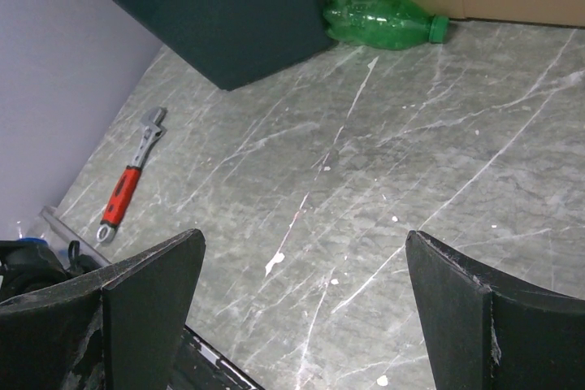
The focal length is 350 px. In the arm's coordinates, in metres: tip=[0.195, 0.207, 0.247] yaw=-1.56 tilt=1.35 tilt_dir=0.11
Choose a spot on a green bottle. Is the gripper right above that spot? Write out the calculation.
Green bottle: pixel (389, 24)
Going straight down, the gripper lands at: (418, 310)
Gap right in the picture ≈ 0.016 m, after correcting for the viewing angle (in raw pixels, the point is left of the landing spot)
Gap up in the picture ≈ 0.342 m
Picture right, in the arm's axes = (cos(yaw), sin(yaw)) = (cos(-1.56), sin(-1.56)) = (0.011, -1.000)
Picture up, in the arm's axes = (-sin(yaw), cos(yaw)) = (1.000, 0.011)
Move = gap right · picture right + gap up · picture up = 0.016 · (0.011, -1.000) + 0.342 · (1.000, 0.011) = (0.342, -0.012) m
Target = tip + move = (0.195, 0.207) + (0.342, -0.012) = (0.537, 0.195) m
Length of the move = √(0.342² + (-0.012)²) = 0.342 m
Lined up (within 0.02 m)? 0.342 ≥ 0.02, so no
